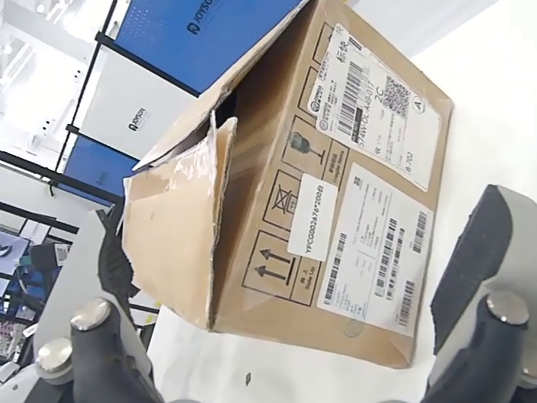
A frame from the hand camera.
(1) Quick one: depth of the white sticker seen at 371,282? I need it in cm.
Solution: 25.3
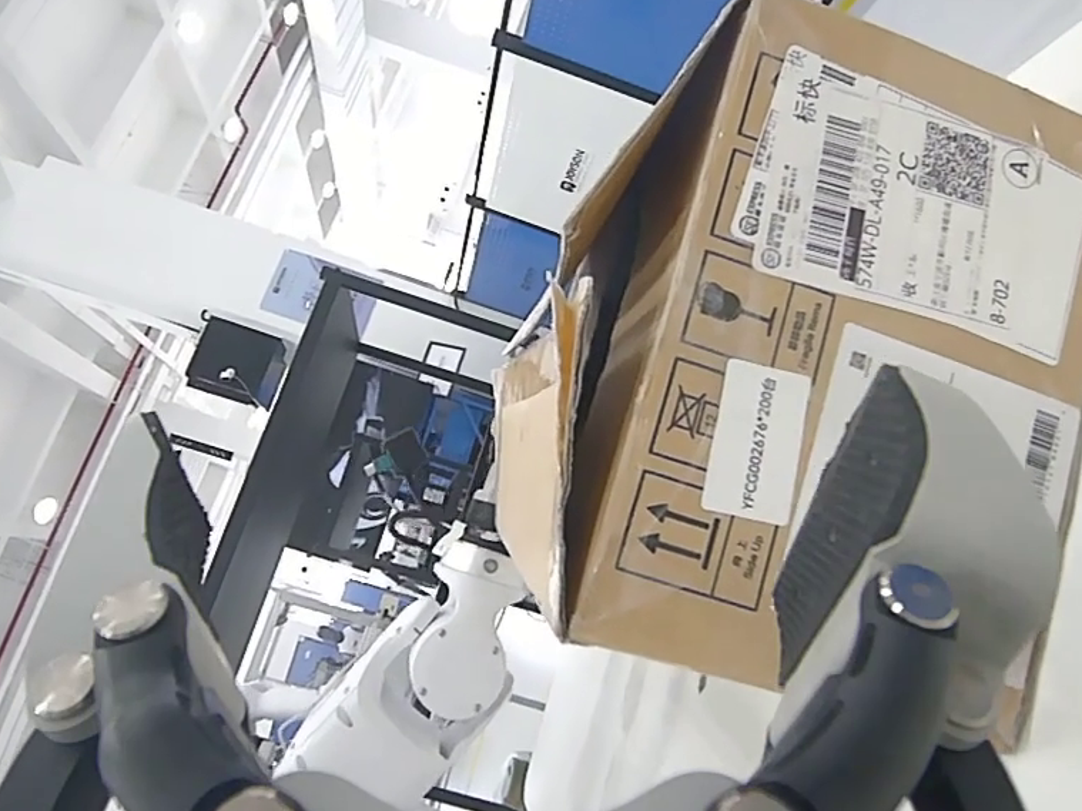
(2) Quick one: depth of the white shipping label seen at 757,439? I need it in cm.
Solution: 22.4
